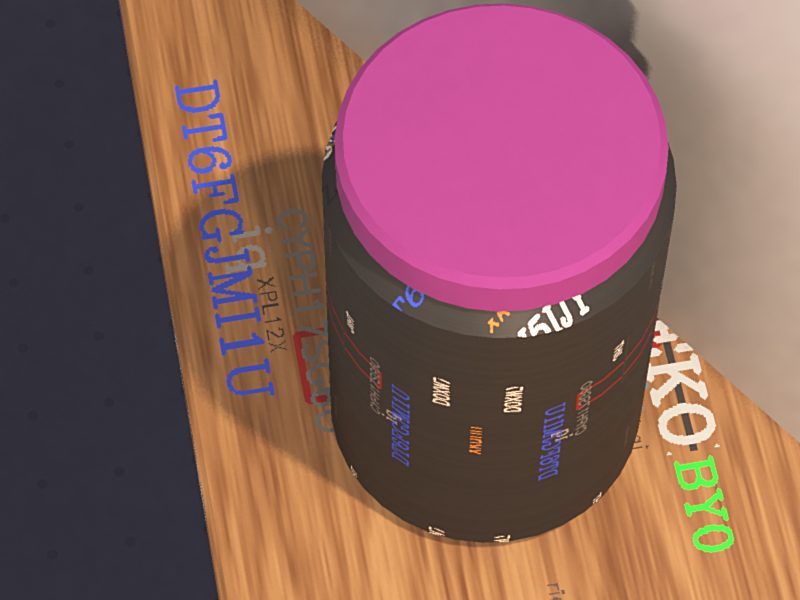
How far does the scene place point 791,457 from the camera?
2.777 feet

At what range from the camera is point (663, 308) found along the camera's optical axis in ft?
2.821

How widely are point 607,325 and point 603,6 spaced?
0.288 ft

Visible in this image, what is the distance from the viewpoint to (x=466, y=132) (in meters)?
0.725

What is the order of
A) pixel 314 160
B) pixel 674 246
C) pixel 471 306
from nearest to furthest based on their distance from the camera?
pixel 471 306
pixel 674 246
pixel 314 160

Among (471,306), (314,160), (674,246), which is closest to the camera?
(471,306)

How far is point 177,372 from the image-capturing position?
5.470 ft

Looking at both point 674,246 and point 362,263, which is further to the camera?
point 674,246

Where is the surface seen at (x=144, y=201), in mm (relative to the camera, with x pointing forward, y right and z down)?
(1719, -145, -56)

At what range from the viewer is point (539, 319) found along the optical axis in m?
0.720

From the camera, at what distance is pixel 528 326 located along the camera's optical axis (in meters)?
0.720

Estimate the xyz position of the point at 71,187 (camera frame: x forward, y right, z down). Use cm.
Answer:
(172.3, -18.7, -6.4)

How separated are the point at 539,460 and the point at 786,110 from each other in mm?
118

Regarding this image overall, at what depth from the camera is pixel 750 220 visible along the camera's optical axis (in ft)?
2.569

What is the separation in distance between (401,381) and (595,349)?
1.99 inches

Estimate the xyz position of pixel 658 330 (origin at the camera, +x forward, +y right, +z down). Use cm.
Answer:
(86.5, 7.4, 0.9)

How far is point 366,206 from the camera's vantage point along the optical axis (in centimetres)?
71.5

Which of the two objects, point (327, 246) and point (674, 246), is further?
point (674, 246)

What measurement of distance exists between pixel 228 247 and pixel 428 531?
0.109 metres

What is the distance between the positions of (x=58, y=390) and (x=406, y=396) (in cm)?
91.9

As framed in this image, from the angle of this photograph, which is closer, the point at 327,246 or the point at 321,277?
the point at 327,246

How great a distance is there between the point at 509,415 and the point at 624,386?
0.038 meters

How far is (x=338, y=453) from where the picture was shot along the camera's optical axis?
33.34 inches
